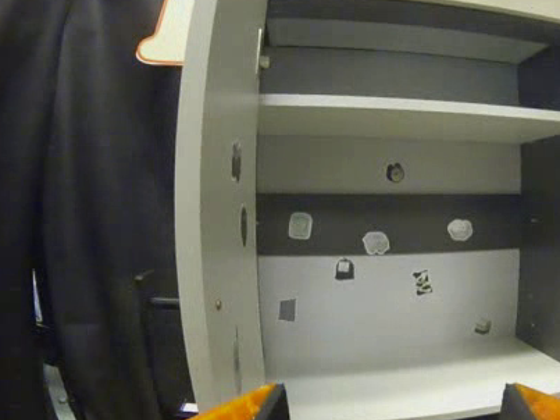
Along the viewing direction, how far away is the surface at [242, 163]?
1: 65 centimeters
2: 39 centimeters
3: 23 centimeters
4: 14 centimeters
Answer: 2
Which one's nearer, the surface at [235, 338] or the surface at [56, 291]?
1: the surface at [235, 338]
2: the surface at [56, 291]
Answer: 1
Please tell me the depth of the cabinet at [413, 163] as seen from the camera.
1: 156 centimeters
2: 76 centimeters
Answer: 2
